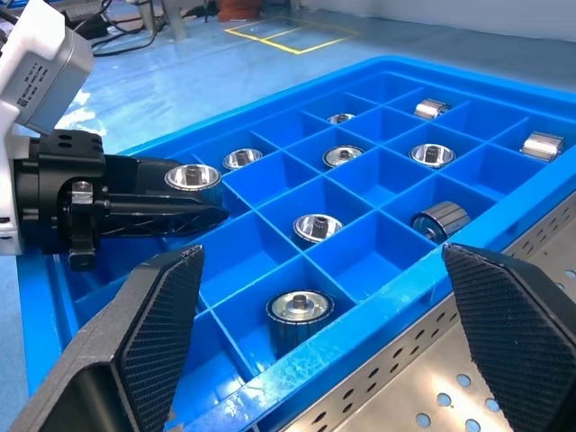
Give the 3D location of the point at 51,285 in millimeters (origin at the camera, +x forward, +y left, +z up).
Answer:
(170, 112, -33)

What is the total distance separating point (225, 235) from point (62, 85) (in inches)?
4.48

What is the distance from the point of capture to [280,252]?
0.737 ft

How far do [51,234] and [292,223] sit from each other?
5.54 inches

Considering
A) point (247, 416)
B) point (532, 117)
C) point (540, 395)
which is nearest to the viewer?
point (540, 395)

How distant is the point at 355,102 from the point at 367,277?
0.19 metres

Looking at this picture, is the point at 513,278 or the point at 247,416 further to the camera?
the point at 247,416

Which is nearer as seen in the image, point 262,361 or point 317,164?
point 262,361

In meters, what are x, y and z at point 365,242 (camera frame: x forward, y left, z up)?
(0.226, -0.053, -0.016)

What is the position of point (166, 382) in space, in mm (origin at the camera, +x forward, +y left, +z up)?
(74, 25, -35)

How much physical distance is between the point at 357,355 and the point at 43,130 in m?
0.18

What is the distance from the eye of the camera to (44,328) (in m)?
0.15

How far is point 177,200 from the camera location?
0.684ft

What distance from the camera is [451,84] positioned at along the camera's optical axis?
307 millimetres

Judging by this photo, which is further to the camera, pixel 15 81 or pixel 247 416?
pixel 15 81

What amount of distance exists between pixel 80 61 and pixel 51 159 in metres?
0.05

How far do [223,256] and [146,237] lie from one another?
0.05 metres

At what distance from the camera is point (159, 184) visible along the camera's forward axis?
0.758ft

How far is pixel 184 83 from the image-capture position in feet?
1.95

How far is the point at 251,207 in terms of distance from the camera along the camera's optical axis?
0.767ft

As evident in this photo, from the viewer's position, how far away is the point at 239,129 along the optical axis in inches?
11.74

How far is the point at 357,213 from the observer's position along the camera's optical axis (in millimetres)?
235

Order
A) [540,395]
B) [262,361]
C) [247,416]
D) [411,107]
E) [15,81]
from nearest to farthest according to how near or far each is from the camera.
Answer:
1. [540,395]
2. [247,416]
3. [15,81]
4. [262,361]
5. [411,107]
